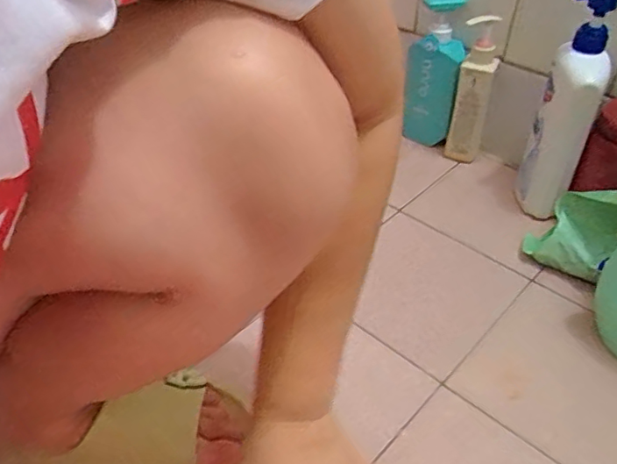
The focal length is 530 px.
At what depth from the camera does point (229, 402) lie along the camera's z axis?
18.30 inches

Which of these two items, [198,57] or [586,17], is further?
[586,17]

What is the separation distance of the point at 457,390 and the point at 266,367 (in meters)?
0.251

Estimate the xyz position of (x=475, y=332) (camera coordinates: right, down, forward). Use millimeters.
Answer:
(181, 110, 565)

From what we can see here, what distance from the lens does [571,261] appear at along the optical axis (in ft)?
1.972

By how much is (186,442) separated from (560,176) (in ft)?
1.678

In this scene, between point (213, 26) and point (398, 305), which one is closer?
point (213, 26)

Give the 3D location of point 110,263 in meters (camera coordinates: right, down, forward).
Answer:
(-0.078, 0.013, 0.210)

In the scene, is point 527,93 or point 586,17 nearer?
point 586,17

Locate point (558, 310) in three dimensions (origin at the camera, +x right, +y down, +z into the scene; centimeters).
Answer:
(28.1, 8.9, 58.2)

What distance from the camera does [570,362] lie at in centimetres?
53.2

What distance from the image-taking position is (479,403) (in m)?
0.495

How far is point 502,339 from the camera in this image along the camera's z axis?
56.0cm

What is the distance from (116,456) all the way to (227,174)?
319 mm

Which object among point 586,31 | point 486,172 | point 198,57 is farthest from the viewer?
point 486,172

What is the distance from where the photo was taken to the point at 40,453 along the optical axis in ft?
1.327

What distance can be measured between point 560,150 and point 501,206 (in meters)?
0.124

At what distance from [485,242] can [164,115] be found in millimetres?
554

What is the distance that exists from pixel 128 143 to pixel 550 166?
571 mm

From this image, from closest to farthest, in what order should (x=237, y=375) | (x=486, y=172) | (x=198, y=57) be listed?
1. (x=198, y=57)
2. (x=237, y=375)
3. (x=486, y=172)

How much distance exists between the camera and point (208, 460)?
16.35 inches

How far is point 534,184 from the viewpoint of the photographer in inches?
26.17

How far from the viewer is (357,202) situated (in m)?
0.276
